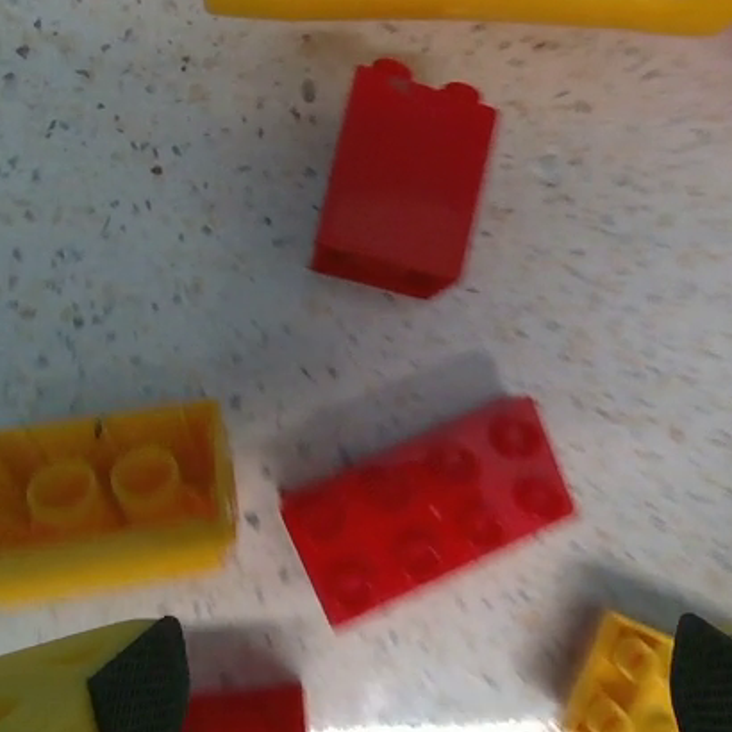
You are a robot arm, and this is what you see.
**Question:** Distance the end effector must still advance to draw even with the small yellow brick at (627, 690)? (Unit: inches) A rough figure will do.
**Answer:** 2 in in the pointing direction.

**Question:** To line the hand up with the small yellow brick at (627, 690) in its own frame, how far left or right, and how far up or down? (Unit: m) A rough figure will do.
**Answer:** The gripper should go 0.05 m right and 0.07 m down.

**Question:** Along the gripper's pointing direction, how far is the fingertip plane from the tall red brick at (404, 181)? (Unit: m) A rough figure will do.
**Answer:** Approx. 0.08 m.

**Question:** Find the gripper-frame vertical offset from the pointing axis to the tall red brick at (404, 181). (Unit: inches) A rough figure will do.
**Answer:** The up/down move of the end effector in its own frame that lines it up with the tall red brick at (404, 181) is 2 in up.

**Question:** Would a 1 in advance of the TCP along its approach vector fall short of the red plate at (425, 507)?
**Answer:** yes

